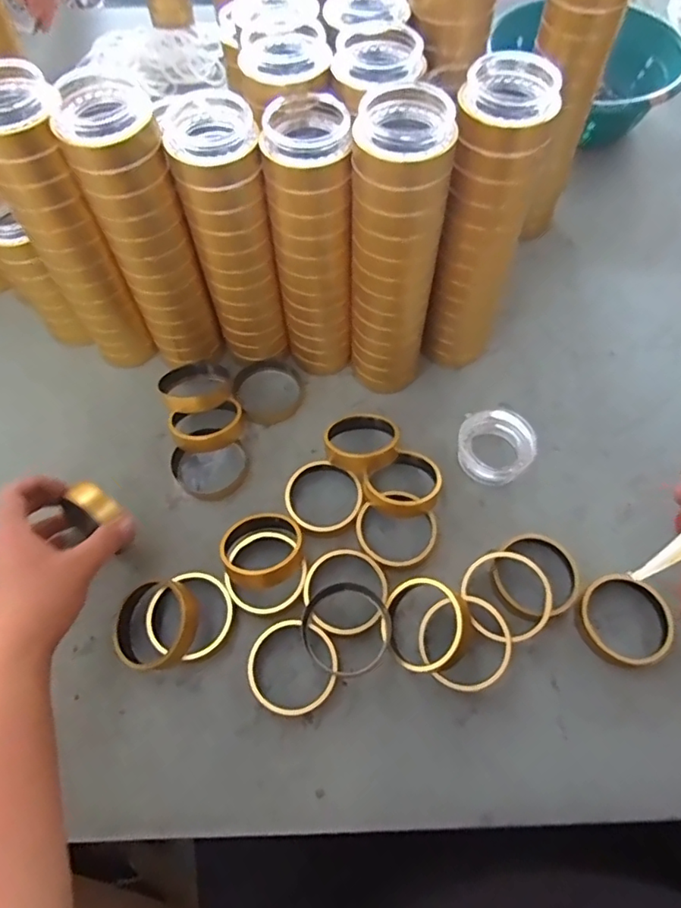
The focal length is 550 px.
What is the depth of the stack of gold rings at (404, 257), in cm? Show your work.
Opposite edges: (408, 83), (390, 393)
Actual size ~ 26.7 cm
Size in pixels = sqrt((408 - 390)**2 + (393 - 83)**2) = 311 px
Distance from the camera = focal length * actual size / size in pixels = 550 * 26.7 / 311 = 47.2 cm
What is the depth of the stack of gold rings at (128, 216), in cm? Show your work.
Opposite edges: (75, 69), (211, 359)
Actual size ~ 28.4 cm
Size in pixels = sqrt((211 - 75)**2 + (359 - 69)**2) = 320 px
Distance from the camera = focal length * actual size / size in pixels = 550 * 28.4 / 320 = 48.8 cm
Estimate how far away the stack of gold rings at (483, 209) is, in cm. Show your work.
Opposite edges: (523, 53), (429, 359)
Actual size ~ 28.1 cm
Size in pixels = sqrt((523 - 429)**2 + (359 - 53)**2) = 320 px
Distance from the camera = focal length * actual size / size in pixels = 550 * 28.1 / 320 = 48.3 cm
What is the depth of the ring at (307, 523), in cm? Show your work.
Opposite edges: (284, 498), (363, 498)
Actual size ~ 7.2 cm
Size in pixels = 363 - 284 = 79 px
Distance from the camera = focal length * actual size / size in pixels = 550 * 7.2 / 79 = 50.1 cm
